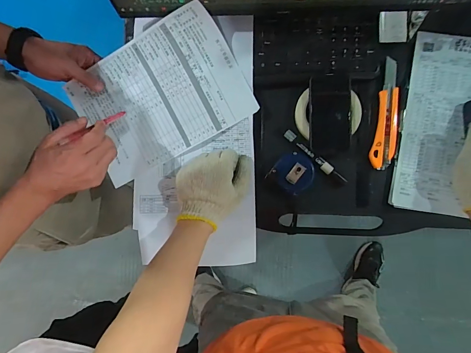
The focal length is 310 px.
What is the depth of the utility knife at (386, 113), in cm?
51.4
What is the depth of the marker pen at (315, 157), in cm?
52.5
